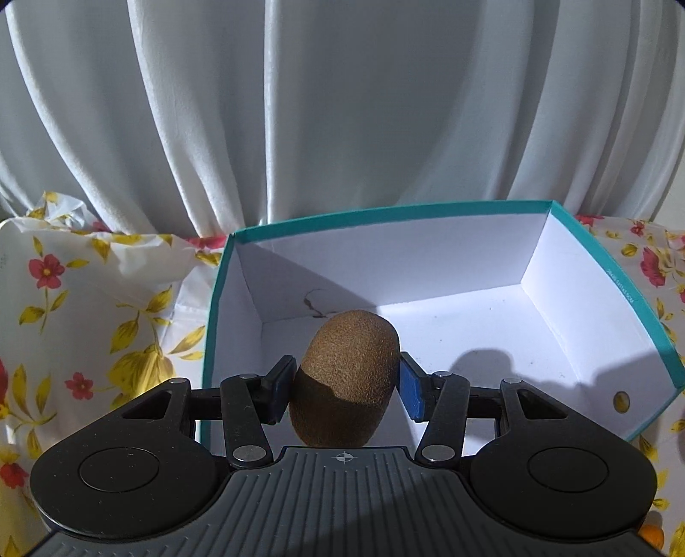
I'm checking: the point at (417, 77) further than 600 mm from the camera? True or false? False
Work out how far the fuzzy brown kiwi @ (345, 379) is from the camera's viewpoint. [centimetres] The fuzzy brown kiwi @ (345, 379) sits about 12 cm away.
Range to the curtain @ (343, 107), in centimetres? Maybe 30 cm.
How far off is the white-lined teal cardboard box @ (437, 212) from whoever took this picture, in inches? It's roughly 9 in from the lens.
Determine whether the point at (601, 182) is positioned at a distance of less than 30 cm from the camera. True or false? False
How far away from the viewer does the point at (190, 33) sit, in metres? It's 0.20 m away.
